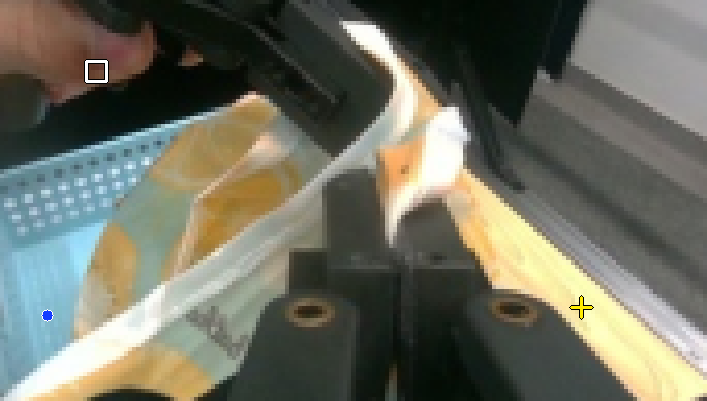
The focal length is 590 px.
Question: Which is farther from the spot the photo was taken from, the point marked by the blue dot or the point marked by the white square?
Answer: the point marked by the blue dot

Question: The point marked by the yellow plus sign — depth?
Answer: 53.1 centimeters

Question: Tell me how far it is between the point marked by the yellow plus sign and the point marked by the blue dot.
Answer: 45.4 centimeters

